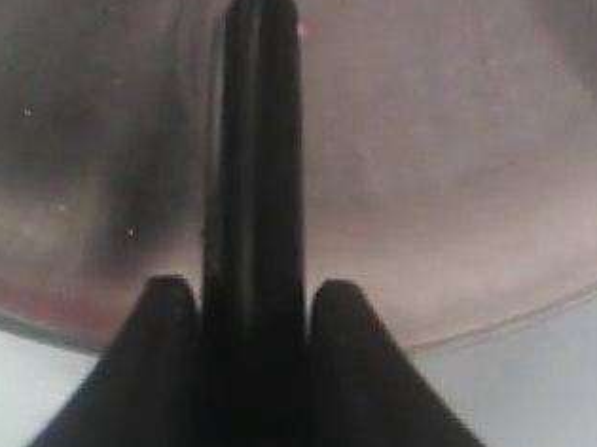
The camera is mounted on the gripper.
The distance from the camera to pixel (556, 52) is 17.4 cm.
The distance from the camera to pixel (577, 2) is 17.3 cm.
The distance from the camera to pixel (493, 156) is 17.4 cm.
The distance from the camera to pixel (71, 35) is 15.7 cm.
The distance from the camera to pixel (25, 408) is 17.6 cm.
